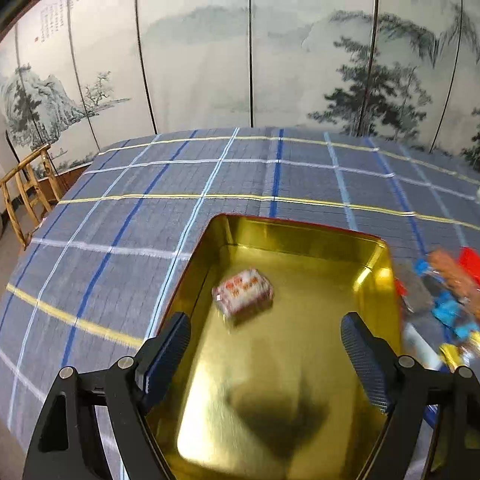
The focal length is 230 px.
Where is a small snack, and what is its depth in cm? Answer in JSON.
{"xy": [247, 290], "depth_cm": 19.5}
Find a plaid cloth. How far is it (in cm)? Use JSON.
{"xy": [92, 285], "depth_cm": 21.9}
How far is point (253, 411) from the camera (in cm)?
15.3
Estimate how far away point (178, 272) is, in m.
0.236
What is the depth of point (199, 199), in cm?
31.3
